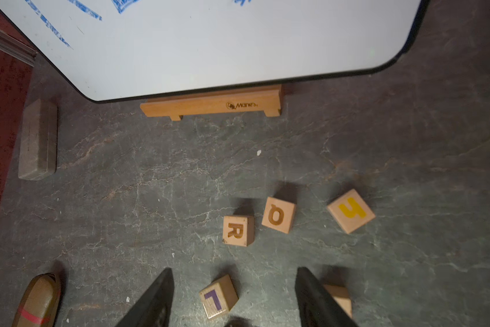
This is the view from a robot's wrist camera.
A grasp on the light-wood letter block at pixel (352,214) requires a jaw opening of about 3.0 cm.
